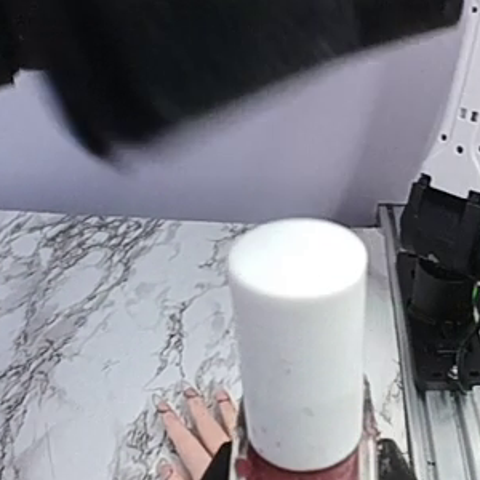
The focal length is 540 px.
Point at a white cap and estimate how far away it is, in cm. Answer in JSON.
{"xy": [298, 272], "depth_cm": 5.6}
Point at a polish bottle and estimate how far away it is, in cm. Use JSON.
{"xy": [304, 445], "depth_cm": 6.0}
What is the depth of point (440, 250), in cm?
44.0
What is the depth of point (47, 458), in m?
0.354
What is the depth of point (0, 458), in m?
0.346
